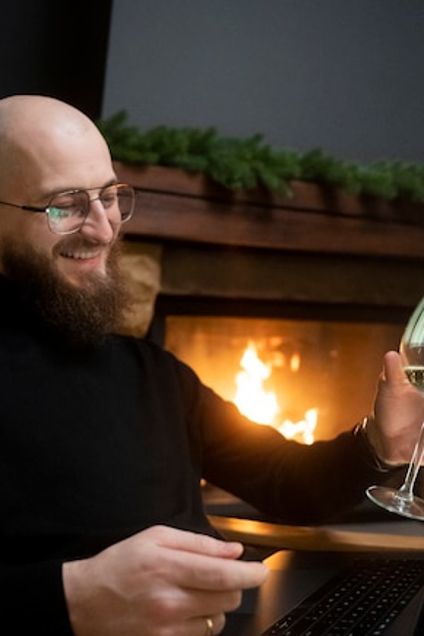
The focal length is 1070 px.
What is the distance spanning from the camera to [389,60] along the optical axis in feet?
9.68

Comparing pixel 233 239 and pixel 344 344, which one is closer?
pixel 233 239

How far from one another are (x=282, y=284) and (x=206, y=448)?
3.81 ft

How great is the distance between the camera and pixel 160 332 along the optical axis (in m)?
2.70

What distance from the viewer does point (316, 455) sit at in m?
1.56

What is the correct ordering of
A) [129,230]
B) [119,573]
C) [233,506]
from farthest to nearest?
[233,506], [129,230], [119,573]

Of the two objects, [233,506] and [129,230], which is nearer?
[129,230]

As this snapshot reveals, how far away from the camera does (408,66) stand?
2.97 meters

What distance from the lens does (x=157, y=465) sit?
143 centimetres

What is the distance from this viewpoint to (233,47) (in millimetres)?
2739

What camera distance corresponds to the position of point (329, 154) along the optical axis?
2693mm

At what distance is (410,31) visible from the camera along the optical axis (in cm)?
299

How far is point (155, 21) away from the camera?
2631mm

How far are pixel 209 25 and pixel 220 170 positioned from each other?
48 cm

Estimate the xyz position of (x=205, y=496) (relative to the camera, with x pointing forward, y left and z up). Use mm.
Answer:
(2842, 17, -472)

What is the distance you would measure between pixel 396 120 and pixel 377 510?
111cm

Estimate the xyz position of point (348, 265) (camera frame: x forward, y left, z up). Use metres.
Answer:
(2.85, -0.36, 0.14)

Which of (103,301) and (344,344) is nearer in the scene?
(103,301)

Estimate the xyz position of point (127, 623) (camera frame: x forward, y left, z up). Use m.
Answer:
(0.98, 0.08, -0.28)

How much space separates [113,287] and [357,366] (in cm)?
168

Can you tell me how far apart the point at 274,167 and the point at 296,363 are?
69cm

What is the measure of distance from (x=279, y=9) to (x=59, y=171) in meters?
1.52

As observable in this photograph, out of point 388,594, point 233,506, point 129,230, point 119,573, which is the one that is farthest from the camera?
point 233,506
